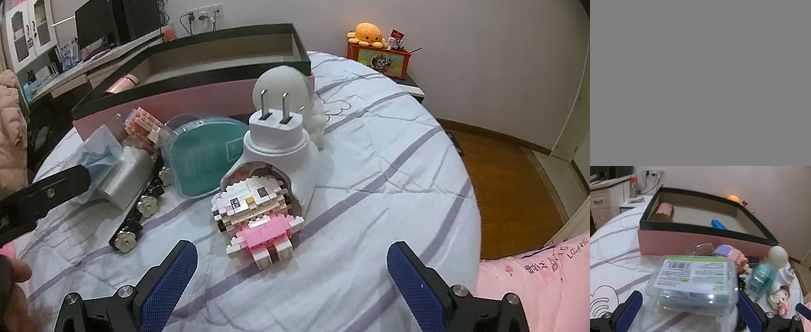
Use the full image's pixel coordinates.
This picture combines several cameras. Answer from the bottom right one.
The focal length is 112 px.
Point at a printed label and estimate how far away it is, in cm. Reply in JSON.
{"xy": [694, 283], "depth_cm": 10.2}
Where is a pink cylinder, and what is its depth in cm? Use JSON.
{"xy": [663, 212], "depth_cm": 18.5}
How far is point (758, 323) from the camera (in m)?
0.06
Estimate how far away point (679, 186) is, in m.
1.10
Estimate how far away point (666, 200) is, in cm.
31.4
